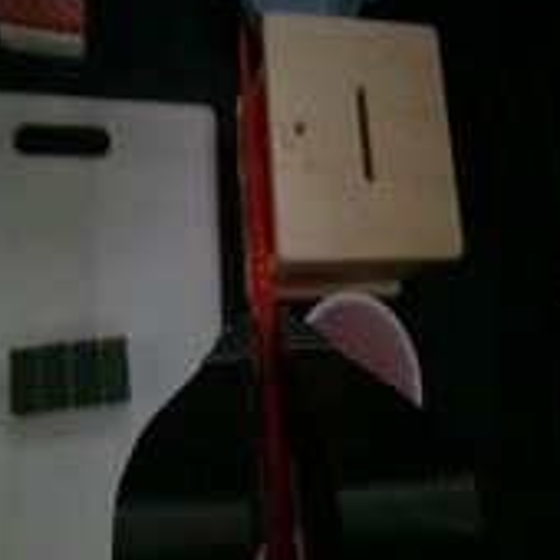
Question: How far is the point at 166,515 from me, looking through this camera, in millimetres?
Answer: 71 millimetres from the camera.

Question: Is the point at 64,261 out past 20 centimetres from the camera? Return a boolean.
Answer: True

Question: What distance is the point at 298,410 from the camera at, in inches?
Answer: Its depth is about 4.0 inches.

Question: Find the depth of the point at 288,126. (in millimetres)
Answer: The depth is 394 millimetres.

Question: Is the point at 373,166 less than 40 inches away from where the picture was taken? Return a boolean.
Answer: True

